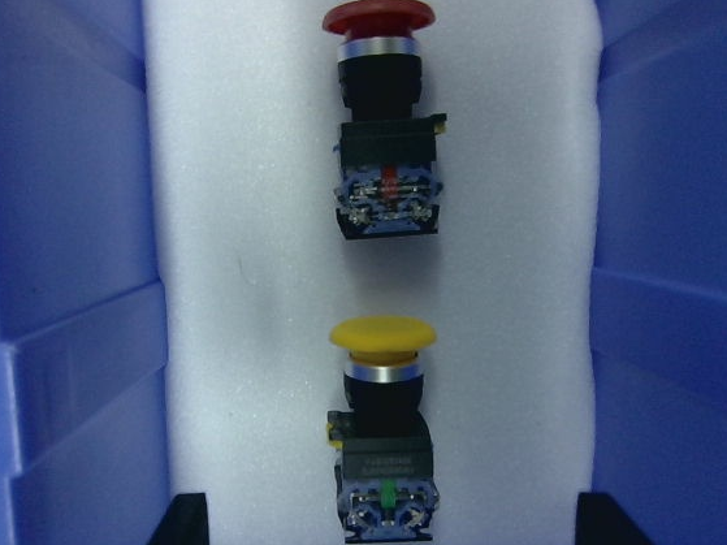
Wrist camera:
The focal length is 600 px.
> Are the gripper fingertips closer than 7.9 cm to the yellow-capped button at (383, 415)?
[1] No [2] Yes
[2]
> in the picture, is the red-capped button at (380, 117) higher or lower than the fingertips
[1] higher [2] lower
[1]
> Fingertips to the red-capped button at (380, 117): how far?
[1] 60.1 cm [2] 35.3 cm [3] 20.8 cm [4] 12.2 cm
[4]
